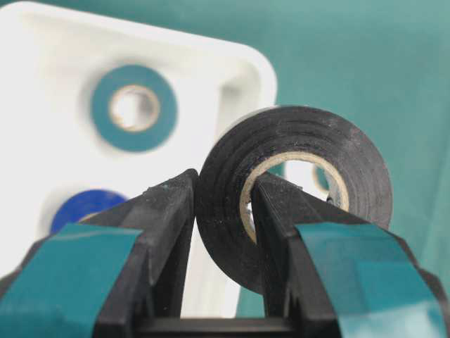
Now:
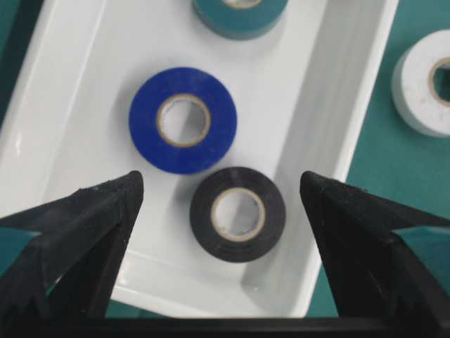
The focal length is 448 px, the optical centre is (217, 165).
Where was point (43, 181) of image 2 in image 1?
out of view
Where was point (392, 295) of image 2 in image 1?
on the gripper
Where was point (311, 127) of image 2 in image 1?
hidden
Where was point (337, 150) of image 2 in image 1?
hidden
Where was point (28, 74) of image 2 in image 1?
out of view
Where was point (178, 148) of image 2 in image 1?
hidden
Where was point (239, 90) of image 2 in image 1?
hidden
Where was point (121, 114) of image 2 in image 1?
[45, 232]
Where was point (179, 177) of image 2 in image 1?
hidden
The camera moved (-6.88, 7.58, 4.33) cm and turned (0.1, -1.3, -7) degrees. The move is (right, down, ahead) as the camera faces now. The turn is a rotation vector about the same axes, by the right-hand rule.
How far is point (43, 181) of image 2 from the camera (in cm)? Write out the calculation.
Match in image 1: out of view, so can't triangulate
Estimated depth ~ 31.9 cm
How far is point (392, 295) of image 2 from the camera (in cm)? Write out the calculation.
Match in image 1: it moves with the camera, so can't triangulate
Estimated depth ~ 9.3 cm
